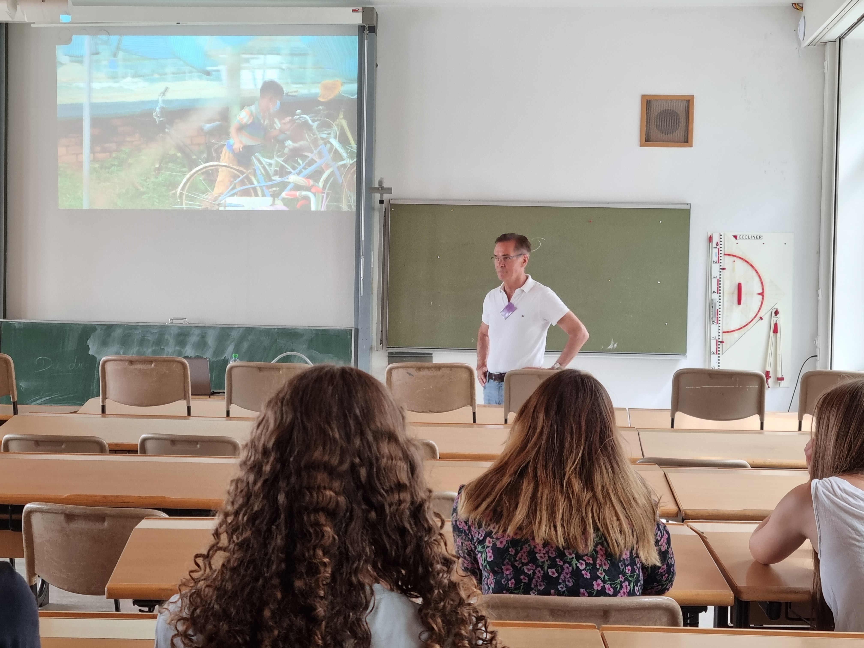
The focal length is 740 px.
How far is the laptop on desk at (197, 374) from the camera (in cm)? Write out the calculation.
Endpoints: (196, 357), (200, 395)
Actual size ≈ 26.9 cm
Apparent size = sqrt((200 - 196)^2 + (395 - 357)^2) = 38 px
Depth = focal length * actual size / apparent size = 740 * 26.9 / 38 = 523.8 cm
